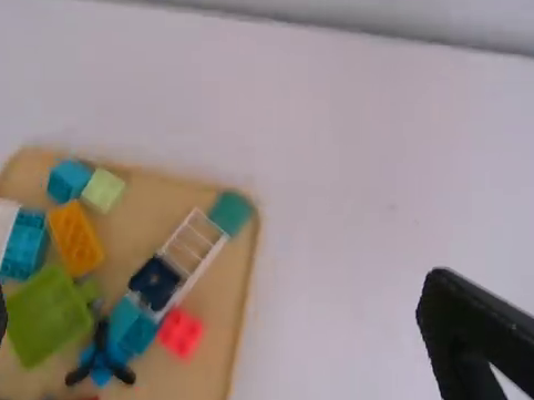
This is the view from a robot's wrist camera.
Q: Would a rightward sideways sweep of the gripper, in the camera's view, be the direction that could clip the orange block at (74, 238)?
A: no
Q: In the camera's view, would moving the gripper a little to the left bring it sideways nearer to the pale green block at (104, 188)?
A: yes
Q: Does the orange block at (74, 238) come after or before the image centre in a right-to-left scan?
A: after
